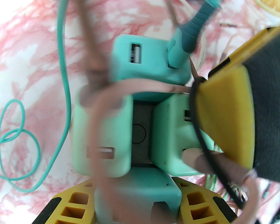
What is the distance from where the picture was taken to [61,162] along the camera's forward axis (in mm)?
122

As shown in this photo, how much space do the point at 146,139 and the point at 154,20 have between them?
14.7 cm

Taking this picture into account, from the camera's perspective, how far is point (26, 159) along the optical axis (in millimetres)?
116

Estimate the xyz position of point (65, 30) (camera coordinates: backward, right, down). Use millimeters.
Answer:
(-140, -84, -99)

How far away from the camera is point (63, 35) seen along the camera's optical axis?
0.139 m

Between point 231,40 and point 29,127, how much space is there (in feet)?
0.984

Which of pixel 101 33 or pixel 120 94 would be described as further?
pixel 101 33

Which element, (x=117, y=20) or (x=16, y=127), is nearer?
(x=16, y=127)

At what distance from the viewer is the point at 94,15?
147 mm

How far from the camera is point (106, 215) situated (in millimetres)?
53

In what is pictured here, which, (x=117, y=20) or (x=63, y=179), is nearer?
(x=63, y=179)

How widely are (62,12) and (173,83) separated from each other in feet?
0.596

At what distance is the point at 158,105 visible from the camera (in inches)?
3.31

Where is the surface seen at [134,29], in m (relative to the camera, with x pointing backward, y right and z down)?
(-0.151, -0.001, -0.095)

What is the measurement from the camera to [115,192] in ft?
0.183

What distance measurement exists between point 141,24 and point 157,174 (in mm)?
160

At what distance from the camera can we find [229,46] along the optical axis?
17.0 cm

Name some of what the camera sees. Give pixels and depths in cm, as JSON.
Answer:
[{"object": "socket", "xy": [140, 133], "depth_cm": 9.7}, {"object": "teal plug", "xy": [138, 190], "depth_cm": 5.6}]
